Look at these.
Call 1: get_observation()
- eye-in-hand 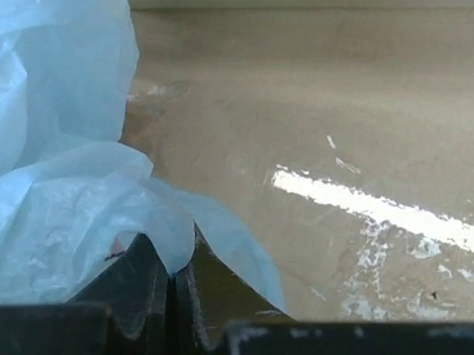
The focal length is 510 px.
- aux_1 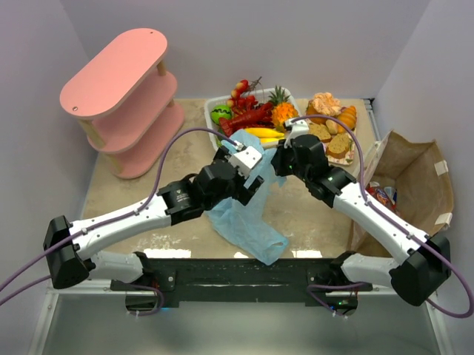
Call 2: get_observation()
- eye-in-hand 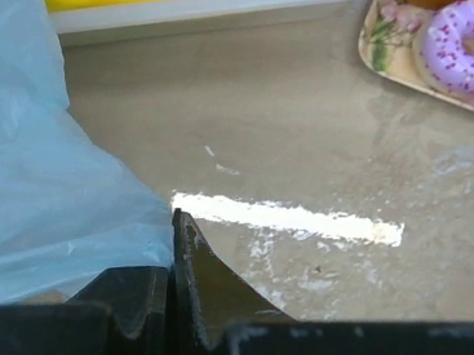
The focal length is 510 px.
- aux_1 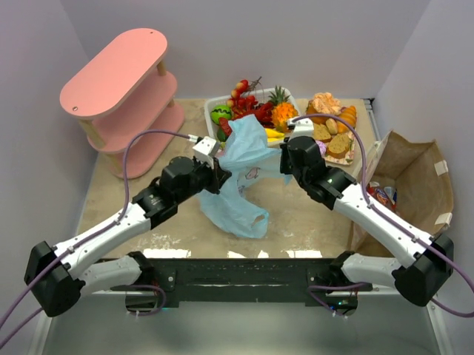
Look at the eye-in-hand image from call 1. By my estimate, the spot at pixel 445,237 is 13.0 inches from the camera.
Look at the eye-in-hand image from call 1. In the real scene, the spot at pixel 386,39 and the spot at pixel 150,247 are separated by 11.4 inches, point to point.
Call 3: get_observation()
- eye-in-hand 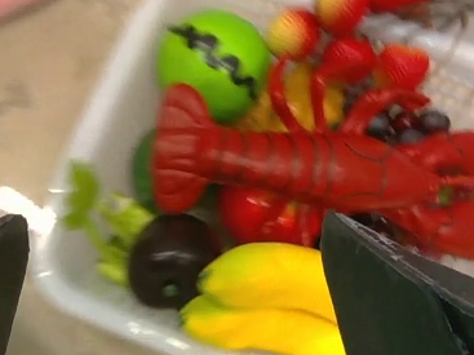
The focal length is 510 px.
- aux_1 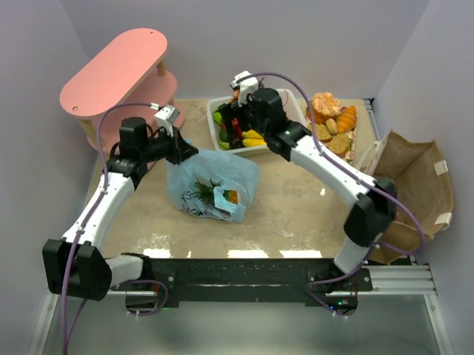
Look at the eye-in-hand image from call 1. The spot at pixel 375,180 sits 13.4 inches from the camera.
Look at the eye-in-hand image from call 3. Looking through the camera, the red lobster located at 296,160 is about 12.1 inches away.
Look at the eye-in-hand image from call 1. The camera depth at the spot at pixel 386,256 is 13.1 inches.
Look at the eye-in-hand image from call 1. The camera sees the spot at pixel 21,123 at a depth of 4.7 inches.
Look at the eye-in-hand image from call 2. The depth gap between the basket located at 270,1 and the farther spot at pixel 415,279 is 3.2 inches.
